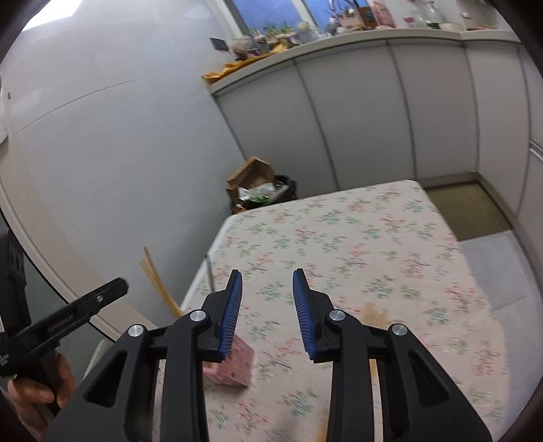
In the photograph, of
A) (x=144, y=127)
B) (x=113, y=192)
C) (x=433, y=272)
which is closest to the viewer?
(x=433, y=272)

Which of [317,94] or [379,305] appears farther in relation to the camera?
[317,94]

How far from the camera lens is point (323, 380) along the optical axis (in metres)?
0.221

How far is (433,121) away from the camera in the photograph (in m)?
0.601

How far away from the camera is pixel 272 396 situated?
8.87 inches

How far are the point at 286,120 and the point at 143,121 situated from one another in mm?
577

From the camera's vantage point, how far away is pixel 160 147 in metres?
0.567

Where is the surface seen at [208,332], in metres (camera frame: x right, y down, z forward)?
(-0.023, 0.041, 0.070)

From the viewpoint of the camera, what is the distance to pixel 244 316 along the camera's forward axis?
14.31 inches

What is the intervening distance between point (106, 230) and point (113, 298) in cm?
34.5

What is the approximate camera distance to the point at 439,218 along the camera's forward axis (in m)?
0.328

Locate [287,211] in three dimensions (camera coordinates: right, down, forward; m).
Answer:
(0.055, -0.036, 0.568)

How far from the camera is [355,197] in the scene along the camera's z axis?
492mm

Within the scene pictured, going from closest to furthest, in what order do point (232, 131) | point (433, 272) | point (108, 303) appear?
point (108, 303) → point (433, 272) → point (232, 131)

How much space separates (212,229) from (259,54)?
3.961 feet

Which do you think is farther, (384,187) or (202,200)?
(202,200)

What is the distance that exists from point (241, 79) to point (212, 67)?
0.836ft

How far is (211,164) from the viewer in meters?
0.785

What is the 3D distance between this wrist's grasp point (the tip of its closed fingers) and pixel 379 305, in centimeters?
24.2

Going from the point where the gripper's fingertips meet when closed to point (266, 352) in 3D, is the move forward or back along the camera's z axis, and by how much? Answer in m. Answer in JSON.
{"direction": "forward", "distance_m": 0.162}

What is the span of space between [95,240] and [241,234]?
389 mm

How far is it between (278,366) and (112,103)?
0.731 meters

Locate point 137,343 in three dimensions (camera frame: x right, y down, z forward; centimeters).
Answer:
(-4.7, 4.3, 5.6)

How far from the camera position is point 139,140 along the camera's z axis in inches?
19.50

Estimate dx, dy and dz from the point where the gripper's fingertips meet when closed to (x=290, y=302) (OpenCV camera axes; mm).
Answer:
(39, 99, 221)

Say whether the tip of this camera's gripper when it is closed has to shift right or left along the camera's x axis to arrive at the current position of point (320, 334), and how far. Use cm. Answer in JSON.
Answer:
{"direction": "right", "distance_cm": 1.9}

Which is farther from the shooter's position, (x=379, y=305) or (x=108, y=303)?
(x=379, y=305)
